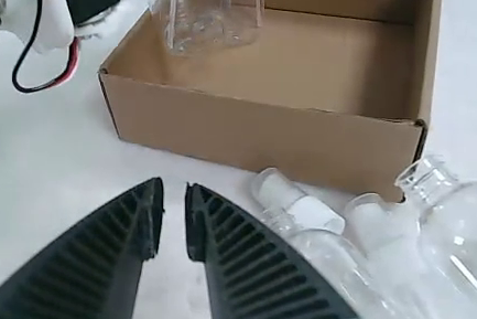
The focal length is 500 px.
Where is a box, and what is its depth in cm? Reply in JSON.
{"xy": [277, 134], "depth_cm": 22.7}
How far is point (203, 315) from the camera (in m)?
0.205
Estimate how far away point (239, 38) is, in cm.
33.2
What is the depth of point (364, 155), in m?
0.216
